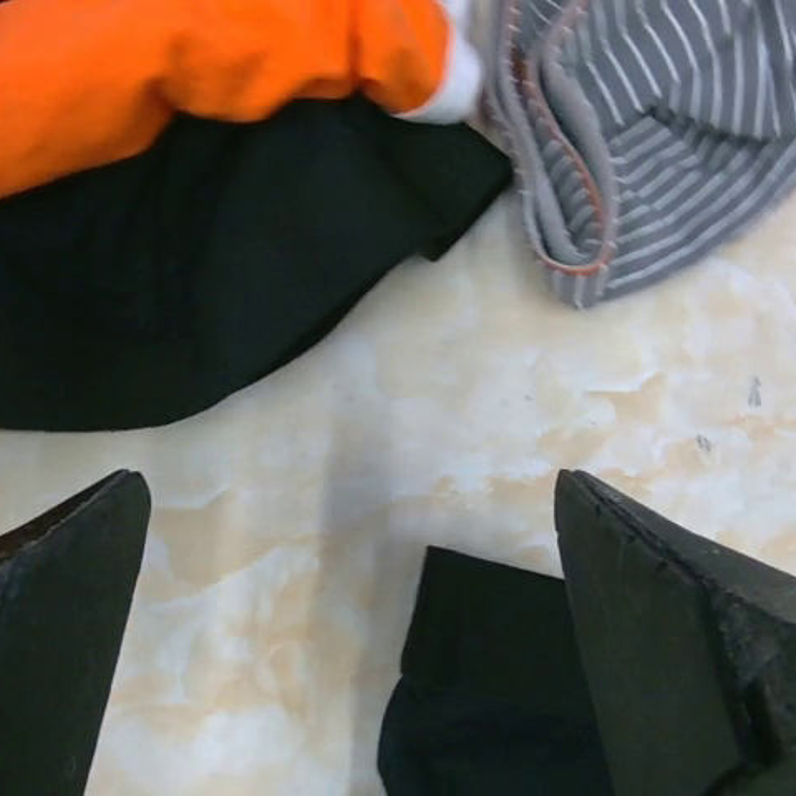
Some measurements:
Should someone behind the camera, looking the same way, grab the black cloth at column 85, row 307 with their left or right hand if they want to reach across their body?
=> right
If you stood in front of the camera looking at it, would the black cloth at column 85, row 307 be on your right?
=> yes
